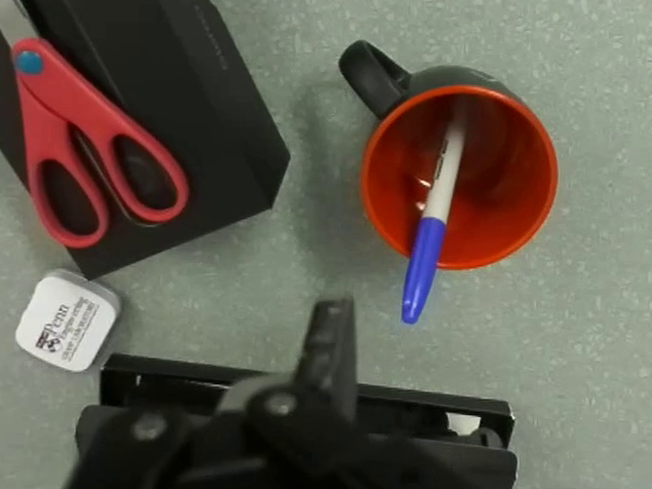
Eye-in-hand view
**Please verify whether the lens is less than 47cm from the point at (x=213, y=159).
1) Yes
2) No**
1

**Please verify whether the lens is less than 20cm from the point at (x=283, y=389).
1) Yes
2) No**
1

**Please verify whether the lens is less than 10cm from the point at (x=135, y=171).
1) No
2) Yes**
1

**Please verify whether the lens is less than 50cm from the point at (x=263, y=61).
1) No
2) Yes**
2

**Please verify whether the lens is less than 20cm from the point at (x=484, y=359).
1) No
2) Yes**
1

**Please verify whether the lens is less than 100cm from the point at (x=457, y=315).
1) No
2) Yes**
2

